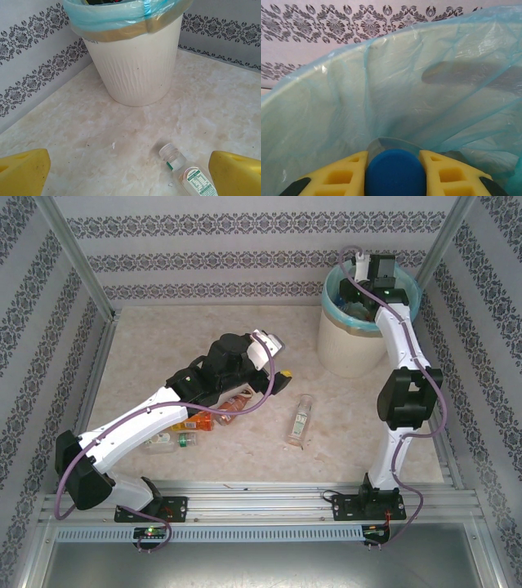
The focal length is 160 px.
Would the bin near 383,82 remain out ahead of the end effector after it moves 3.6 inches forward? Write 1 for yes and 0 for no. 0
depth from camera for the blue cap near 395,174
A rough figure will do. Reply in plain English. Looking through the camera, the blue cap near 395,174 is about 3 inches away.
